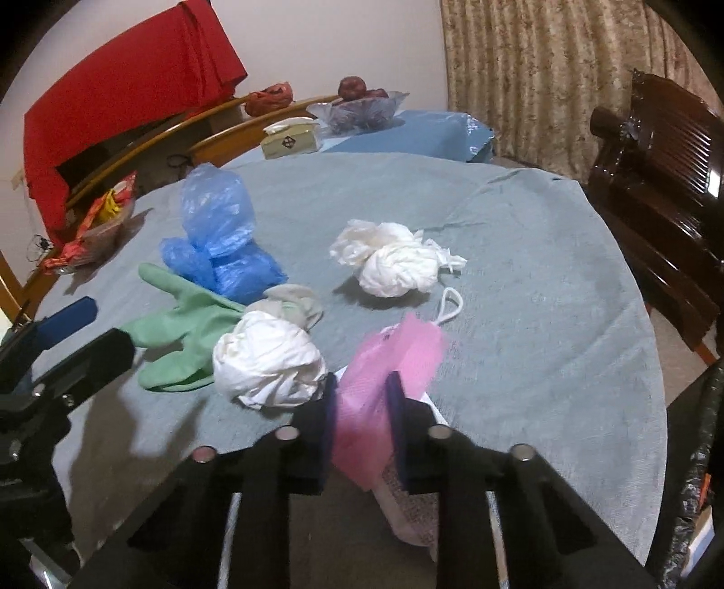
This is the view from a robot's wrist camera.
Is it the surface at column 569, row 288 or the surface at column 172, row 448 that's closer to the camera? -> the surface at column 172, row 448
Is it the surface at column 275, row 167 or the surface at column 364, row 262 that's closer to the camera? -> the surface at column 364, row 262
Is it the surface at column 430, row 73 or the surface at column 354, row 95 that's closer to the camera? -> the surface at column 354, row 95
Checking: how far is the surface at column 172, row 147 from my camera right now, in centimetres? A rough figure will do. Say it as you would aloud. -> one hundred four centimetres
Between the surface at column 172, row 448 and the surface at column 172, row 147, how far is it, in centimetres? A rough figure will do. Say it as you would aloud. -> one hundred sixty centimetres
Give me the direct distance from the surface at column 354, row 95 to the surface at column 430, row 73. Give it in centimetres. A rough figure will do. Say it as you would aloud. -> one hundred eighty-two centimetres
